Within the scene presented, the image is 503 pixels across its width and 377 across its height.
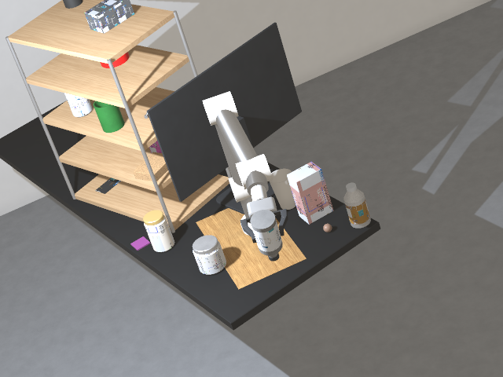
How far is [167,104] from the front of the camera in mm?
3898

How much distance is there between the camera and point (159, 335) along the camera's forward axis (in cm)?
520.1

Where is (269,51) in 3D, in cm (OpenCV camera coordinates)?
(5.9, -43.6, 412.3)

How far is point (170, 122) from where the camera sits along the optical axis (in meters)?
3.926

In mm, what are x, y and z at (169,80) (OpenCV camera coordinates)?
(-398, -523, 6285)

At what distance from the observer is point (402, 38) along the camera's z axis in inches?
261.96

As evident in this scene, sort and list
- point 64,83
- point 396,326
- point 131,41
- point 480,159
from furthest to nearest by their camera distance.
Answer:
point 480,159
point 396,326
point 64,83
point 131,41

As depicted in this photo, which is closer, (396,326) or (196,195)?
(196,195)

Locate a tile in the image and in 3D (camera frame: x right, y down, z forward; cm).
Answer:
(140, 243), at (-35.7, 17.8, 416.4)

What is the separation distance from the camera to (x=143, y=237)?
418.9cm

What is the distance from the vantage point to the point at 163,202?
4.109 m

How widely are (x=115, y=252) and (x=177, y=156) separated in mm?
1866

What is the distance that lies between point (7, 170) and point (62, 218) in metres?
0.365

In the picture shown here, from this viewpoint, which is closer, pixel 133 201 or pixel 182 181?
pixel 182 181

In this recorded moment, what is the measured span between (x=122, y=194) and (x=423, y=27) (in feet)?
9.013

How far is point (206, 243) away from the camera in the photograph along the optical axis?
12.812ft

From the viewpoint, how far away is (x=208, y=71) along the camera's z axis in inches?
156.41

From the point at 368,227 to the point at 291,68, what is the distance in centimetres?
268.4
